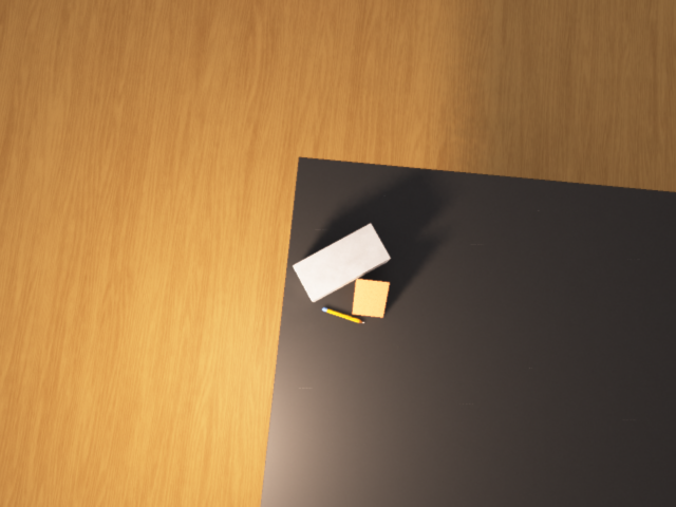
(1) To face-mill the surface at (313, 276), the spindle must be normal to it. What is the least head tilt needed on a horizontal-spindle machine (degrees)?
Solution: 90
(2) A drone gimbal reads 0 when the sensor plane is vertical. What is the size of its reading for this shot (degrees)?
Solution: 83
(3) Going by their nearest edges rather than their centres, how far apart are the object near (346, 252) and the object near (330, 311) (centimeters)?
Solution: 2.1
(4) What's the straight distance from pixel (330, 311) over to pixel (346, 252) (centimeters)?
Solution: 14.7
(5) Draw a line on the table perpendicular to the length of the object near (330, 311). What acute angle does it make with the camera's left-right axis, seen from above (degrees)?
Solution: 70
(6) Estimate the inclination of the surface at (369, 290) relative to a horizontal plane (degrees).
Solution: 46
